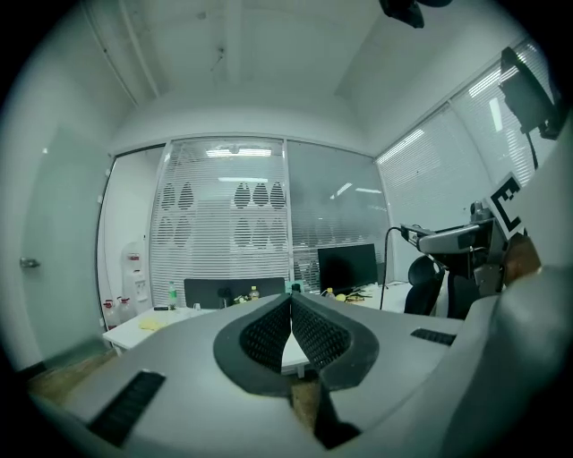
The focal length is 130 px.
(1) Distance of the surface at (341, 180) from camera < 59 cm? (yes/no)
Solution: No.
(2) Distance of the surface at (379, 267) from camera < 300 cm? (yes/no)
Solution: Yes.
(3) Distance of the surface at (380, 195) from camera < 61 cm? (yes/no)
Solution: No.
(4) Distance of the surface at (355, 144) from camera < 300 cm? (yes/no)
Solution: Yes.
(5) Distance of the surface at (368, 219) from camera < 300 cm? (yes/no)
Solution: Yes.
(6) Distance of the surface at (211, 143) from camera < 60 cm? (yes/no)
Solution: No.
